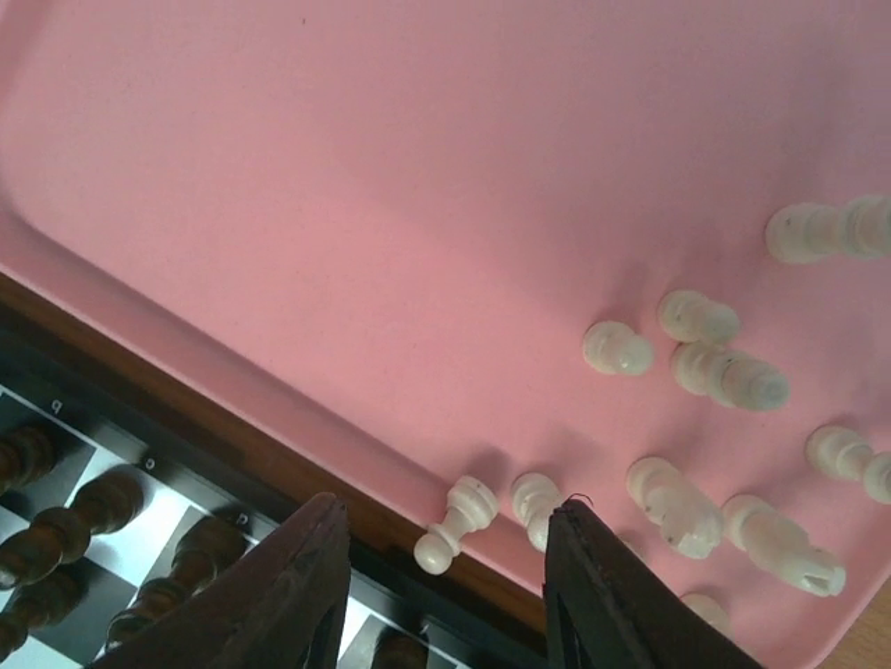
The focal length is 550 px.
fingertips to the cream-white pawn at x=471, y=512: 66 millimeters
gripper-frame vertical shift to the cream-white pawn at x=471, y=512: Down 44 millimeters
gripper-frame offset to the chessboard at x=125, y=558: Left 98 millimeters, down 59 millimeters, forward 44 millimeters
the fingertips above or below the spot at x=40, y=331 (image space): Below
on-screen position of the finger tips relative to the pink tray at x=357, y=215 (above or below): Below
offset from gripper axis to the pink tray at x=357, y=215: Left 30 millimeters, up 33 millimeters
